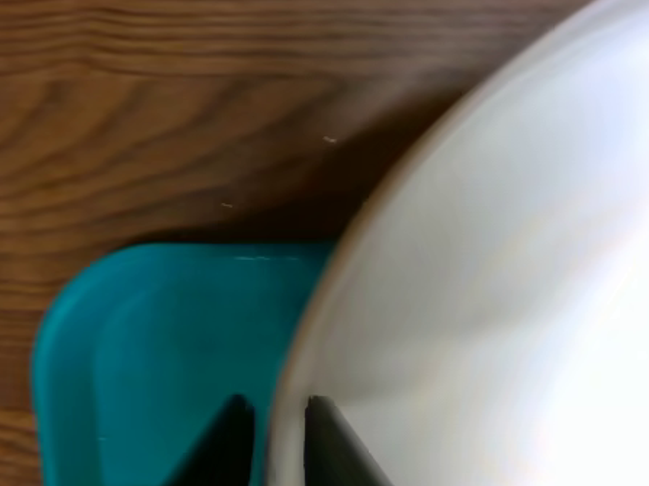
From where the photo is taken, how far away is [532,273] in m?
0.14

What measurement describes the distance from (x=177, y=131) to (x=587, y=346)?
5.49 inches

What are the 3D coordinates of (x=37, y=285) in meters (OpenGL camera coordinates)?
(-0.104, -0.015, -0.160)

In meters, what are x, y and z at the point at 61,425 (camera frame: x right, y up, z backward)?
(-0.089, -0.062, -0.150)

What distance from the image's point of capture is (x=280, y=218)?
153 millimetres

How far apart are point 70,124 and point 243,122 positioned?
5.9 centimetres

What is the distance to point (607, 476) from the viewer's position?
147mm

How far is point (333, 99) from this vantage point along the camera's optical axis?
0.15 m

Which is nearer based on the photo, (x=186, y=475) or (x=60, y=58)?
(x=186, y=475)

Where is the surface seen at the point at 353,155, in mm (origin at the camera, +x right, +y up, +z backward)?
(8, 27, -149)

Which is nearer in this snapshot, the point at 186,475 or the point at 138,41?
the point at 186,475

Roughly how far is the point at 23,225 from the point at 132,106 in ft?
0.19

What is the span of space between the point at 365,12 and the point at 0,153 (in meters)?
0.13

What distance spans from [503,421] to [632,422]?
0.04 m

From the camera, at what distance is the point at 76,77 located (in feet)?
0.49

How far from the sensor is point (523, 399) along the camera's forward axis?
0.458 feet

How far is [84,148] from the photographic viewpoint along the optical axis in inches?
5.97

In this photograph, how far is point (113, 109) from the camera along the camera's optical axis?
15.0 cm

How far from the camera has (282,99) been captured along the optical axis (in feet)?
0.48
